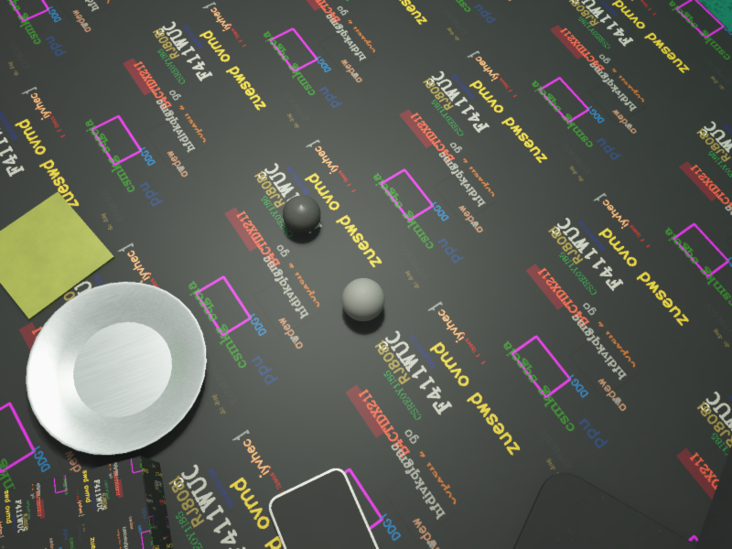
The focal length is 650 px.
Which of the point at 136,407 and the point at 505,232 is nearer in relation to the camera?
the point at 136,407

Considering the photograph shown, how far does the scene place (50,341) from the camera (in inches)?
24.46

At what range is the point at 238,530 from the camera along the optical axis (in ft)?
1.926

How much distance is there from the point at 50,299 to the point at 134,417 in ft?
0.493

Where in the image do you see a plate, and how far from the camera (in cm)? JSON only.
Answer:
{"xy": [115, 368], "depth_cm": 62.8}

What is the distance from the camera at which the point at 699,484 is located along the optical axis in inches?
24.53

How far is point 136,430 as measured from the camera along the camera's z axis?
1.969ft

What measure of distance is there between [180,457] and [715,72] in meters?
0.755

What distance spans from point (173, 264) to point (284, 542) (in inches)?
11.53

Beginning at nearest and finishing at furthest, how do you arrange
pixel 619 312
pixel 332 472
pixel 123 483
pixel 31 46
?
pixel 123 483 < pixel 332 472 < pixel 619 312 < pixel 31 46

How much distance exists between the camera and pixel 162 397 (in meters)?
0.619

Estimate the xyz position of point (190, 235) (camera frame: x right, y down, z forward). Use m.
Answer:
(-0.184, -0.041, 0.685)

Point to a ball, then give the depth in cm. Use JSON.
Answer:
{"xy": [363, 299], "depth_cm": 62.6}

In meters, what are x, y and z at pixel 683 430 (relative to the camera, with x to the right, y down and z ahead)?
(0.311, 0.153, 0.641)

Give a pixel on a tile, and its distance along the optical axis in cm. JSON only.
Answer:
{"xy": [48, 254], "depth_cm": 66.5}

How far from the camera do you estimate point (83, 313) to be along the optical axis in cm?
63.5

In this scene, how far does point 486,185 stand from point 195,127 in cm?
33.1

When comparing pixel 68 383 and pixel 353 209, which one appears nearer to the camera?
pixel 68 383

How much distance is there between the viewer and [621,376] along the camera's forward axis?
2.154 feet

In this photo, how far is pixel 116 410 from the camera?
2.016 ft
